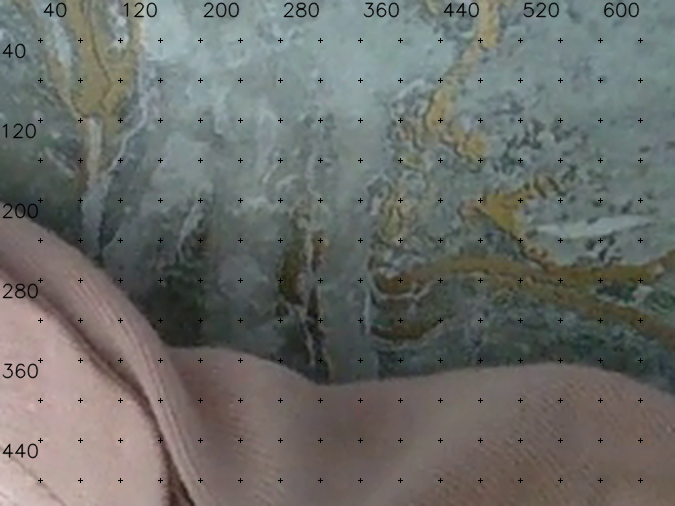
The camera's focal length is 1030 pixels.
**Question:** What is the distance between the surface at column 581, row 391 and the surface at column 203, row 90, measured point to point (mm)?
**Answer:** 56 mm

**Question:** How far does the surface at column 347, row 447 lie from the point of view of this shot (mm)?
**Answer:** 116 mm

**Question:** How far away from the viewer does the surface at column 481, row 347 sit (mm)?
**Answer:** 119 mm

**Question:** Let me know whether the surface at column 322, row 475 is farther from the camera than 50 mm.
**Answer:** yes

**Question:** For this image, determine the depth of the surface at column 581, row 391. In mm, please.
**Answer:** 110 mm

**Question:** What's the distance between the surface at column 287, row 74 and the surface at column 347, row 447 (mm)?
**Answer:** 43 mm

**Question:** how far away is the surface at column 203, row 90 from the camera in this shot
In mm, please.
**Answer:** 124 mm

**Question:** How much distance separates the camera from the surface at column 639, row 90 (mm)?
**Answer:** 105 mm

